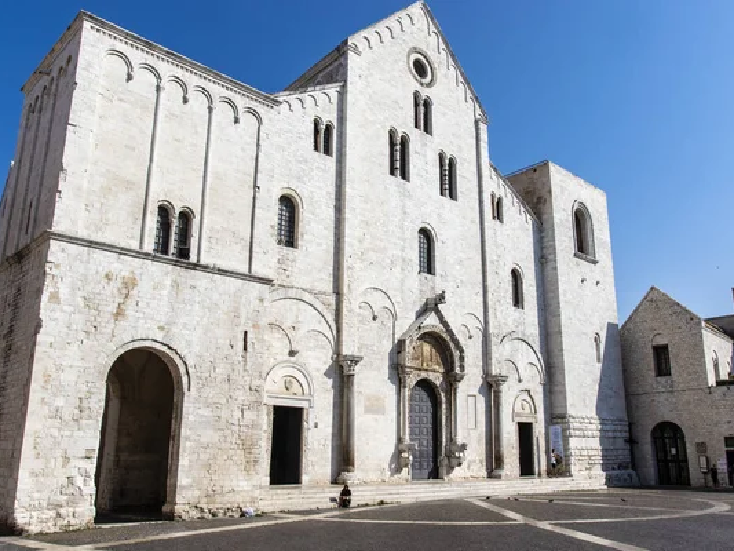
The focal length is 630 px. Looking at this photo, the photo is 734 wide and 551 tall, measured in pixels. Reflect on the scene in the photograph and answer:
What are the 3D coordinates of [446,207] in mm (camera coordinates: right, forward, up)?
(3011, 23844, 2567)

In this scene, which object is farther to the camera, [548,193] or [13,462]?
[548,193]

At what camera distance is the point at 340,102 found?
21345 millimetres

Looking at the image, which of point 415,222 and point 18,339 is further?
point 415,222

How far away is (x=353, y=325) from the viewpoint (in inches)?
764

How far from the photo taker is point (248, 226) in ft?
55.5

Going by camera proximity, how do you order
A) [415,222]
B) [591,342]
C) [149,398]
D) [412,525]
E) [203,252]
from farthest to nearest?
[591,342], [415,222], [149,398], [203,252], [412,525]

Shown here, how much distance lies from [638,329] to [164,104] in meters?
23.7

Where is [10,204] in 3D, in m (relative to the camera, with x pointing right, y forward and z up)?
(-9.40, 16.89, 1.87)

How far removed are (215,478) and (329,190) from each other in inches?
376

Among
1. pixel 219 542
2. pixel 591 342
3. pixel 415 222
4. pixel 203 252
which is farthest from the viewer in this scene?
pixel 591 342

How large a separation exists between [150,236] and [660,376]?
934 inches

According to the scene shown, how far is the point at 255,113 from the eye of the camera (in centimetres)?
1793

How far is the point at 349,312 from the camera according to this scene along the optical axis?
764 inches

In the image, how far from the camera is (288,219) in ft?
63.1

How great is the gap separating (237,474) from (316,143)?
10534 millimetres

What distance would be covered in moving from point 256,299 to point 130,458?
6158 millimetres

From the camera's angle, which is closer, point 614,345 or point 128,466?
point 128,466

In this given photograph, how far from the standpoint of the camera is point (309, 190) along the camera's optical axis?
19688 millimetres

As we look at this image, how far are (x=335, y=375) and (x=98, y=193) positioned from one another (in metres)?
8.31

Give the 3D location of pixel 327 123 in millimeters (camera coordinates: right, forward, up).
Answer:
(-1304, 20805, 4984)

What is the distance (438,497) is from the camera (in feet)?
63.7

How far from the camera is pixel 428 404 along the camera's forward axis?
21.7 metres
